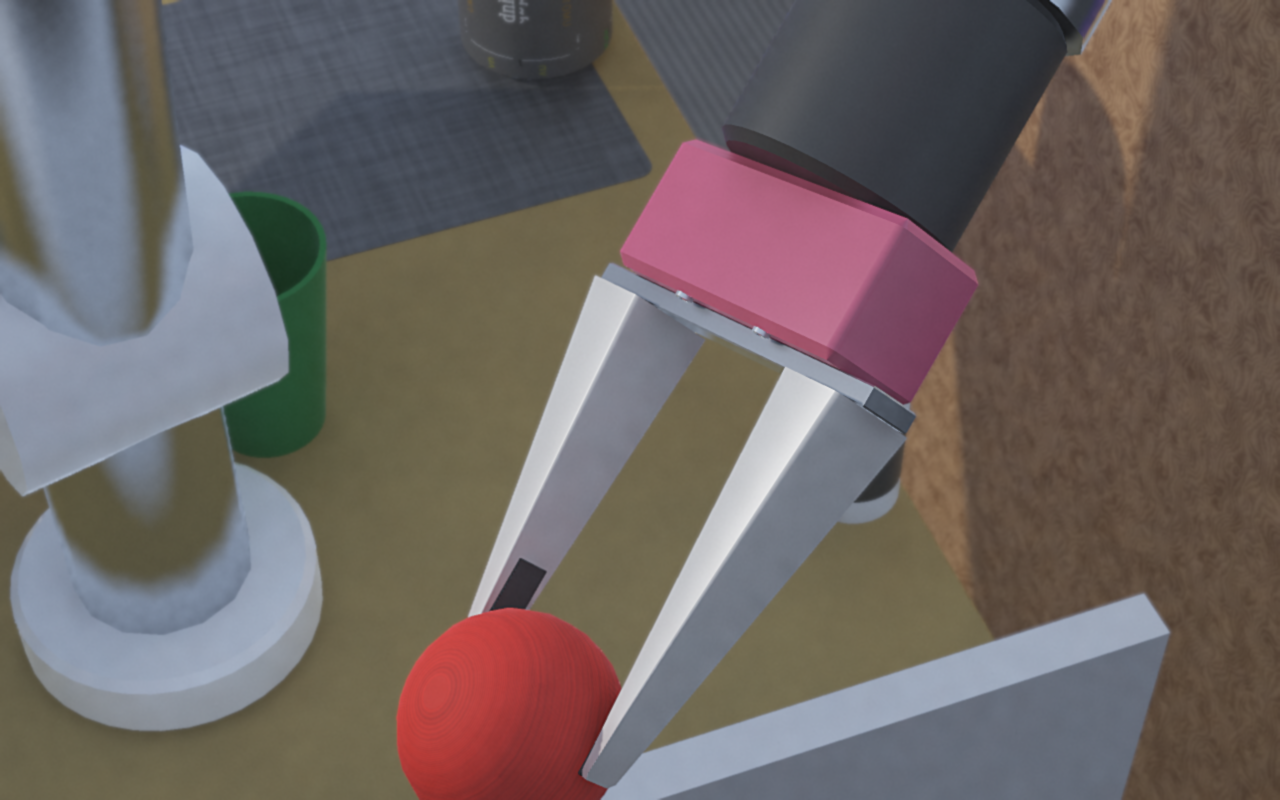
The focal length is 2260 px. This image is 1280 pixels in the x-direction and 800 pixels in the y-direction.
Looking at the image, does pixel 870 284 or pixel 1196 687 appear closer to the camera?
pixel 870 284

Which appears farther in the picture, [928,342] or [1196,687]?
[1196,687]

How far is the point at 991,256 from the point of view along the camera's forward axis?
1544mm

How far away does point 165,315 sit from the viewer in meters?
0.83

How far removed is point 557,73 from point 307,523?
355 millimetres

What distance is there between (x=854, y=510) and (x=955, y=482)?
27.37 inches

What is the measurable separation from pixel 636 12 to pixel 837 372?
185.4 cm

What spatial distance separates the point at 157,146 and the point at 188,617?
0.26 meters

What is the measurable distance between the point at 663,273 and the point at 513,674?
0.12 meters

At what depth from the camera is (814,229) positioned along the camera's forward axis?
58.1 centimetres

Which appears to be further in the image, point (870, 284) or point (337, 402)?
point (337, 402)

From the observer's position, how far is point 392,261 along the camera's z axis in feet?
3.81

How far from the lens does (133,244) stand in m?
0.79

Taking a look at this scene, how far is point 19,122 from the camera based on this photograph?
2.381ft

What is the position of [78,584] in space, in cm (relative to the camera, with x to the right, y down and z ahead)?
(-23.8, 7.8, 95.8)

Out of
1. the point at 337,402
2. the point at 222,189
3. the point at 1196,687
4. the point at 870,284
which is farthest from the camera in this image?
the point at 1196,687

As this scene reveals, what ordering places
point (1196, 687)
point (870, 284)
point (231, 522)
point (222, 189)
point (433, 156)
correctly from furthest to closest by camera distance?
1. point (1196, 687)
2. point (433, 156)
3. point (231, 522)
4. point (222, 189)
5. point (870, 284)

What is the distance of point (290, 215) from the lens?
103.2 centimetres

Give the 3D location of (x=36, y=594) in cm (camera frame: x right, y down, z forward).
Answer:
(-26.0, 8.4, 97.4)

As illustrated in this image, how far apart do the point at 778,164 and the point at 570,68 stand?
67.2 cm

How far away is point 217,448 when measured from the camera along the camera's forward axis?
0.92 meters

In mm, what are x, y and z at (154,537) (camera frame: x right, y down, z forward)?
(-196, 56, 915)

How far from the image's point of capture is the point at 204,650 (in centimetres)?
95.5
